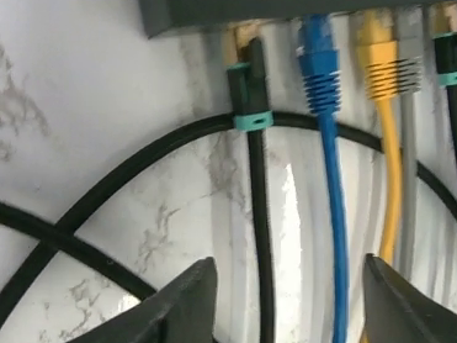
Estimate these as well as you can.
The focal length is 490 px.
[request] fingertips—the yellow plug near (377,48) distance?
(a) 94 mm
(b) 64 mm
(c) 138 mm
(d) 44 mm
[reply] a
